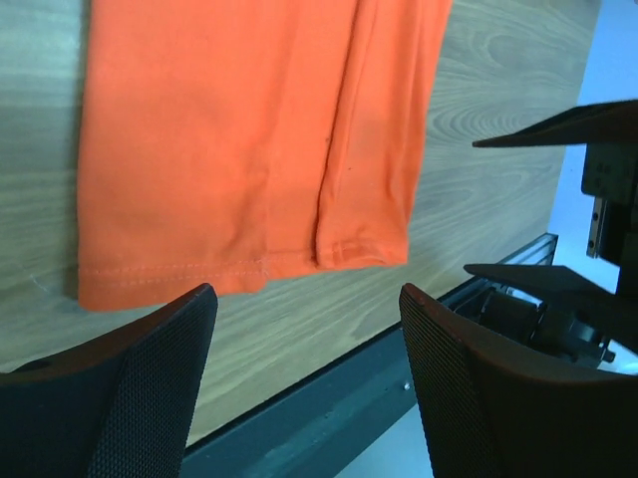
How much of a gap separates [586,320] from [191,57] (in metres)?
0.263

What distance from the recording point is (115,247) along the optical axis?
163mm

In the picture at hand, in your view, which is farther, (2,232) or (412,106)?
(412,106)

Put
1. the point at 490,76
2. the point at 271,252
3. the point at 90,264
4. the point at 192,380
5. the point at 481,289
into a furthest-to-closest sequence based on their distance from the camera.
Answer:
the point at 481,289, the point at 490,76, the point at 271,252, the point at 90,264, the point at 192,380

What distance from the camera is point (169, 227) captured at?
7.06 inches

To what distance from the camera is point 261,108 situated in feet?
0.664

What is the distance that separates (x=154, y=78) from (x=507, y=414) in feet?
0.557

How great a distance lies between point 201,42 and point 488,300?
18.48 inches

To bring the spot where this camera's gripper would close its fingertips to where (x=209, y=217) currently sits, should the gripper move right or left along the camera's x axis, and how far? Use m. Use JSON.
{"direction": "left", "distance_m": 0.049}

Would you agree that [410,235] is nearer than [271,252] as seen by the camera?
No

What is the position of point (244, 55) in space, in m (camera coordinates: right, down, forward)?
(-0.037, -0.091, 0.187)

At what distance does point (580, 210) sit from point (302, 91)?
654 millimetres

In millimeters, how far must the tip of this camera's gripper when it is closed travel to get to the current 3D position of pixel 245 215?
76

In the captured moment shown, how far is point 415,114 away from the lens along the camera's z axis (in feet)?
0.950

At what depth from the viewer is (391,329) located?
38.3 cm

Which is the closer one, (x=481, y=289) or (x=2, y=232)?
(x=2, y=232)

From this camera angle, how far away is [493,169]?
0.453m

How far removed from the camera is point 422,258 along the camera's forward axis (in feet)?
1.254

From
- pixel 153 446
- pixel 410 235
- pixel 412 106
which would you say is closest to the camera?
pixel 153 446

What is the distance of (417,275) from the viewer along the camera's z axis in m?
0.385

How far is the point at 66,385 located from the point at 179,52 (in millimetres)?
147

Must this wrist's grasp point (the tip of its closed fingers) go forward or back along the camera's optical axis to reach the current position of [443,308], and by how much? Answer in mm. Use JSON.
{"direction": "back", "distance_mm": 34}

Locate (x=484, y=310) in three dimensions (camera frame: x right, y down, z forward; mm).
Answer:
(214, 87, 509)

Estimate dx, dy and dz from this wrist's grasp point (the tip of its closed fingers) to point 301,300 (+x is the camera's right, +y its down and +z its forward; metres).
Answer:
(-0.008, 0.020, 0.121)

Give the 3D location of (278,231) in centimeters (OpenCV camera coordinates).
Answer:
(-2.6, -0.7, 23.7)

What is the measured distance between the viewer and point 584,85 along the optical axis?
625 mm

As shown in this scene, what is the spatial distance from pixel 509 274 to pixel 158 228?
232mm
